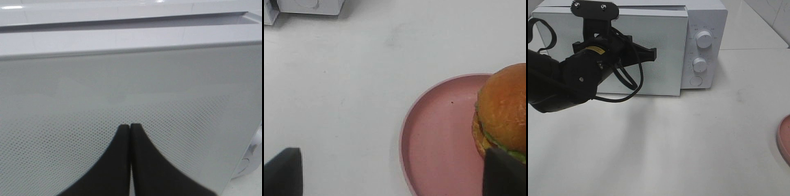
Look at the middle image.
Of pixel (276, 189) and pixel (380, 96), which is a longer way from the camera?
Answer:
When pixel (276, 189) and pixel (380, 96) are compared by camera distance, the farther is pixel (380, 96).
Between pixel (345, 151) and pixel (355, 36), what's closest to the camera?
Answer:
Comparing how far pixel (345, 151) and pixel (355, 36) are from the camera, the nearer is pixel (345, 151).
Camera distance of pixel (428, 165)?
Answer:
Judging by eye, pixel (428, 165) is 0.372 m from the camera.
What distance separates pixel (400, 141) from the camera?
Answer:
Along the camera's viewing axis, pixel (400, 141) is 0.371 m out.
Depth of pixel (420, 60) from the viewer?
Answer:
The depth of pixel (420, 60) is 0.476 m.
